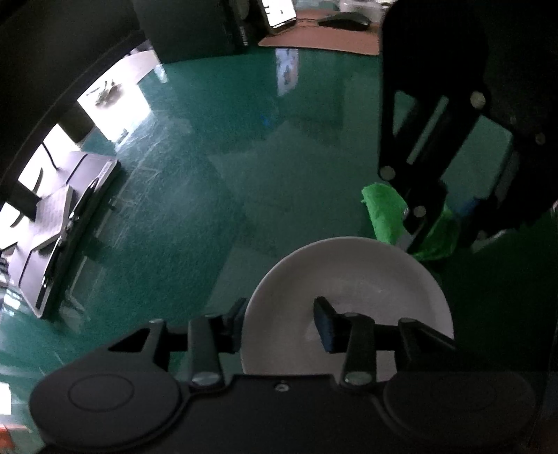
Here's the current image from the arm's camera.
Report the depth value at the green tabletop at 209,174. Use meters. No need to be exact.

It's 0.24 metres away.

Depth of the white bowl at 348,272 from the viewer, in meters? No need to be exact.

0.15 metres from the camera.

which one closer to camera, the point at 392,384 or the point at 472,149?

Looks like the point at 392,384.

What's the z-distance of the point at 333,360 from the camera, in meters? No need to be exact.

The point at 333,360 sits about 0.14 metres away.

